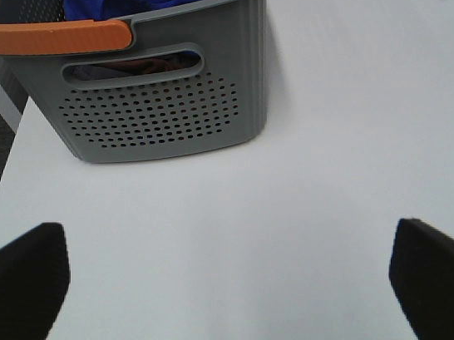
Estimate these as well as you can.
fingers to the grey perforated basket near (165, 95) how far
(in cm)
27.5 centimetres
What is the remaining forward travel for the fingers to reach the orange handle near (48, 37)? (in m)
0.219 metres
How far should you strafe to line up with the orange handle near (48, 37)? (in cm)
left: 13.3 centimetres
